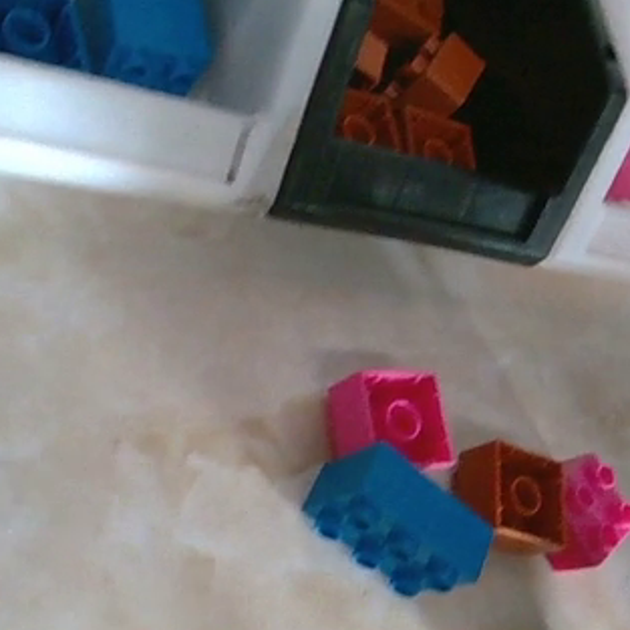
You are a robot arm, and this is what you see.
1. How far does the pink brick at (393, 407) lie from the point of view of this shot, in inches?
9.9
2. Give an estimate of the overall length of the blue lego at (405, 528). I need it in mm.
56
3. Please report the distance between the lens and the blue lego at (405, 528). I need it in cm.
22.7
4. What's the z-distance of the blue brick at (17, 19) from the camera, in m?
0.229
